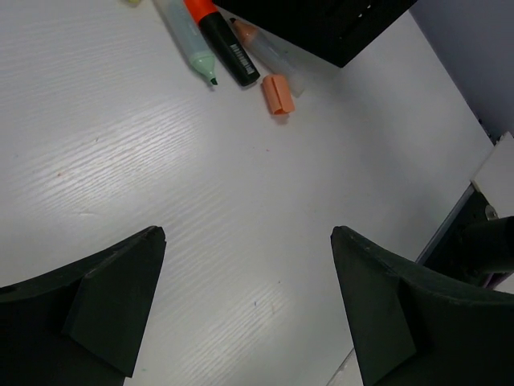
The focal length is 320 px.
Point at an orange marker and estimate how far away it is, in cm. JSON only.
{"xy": [214, 28], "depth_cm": 30.0}
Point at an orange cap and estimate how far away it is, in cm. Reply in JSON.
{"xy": [275, 88], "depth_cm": 31.3}
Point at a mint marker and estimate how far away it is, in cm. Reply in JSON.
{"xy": [189, 39], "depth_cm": 28.5}
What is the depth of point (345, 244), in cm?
12.8
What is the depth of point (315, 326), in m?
0.276
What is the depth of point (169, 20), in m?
0.288
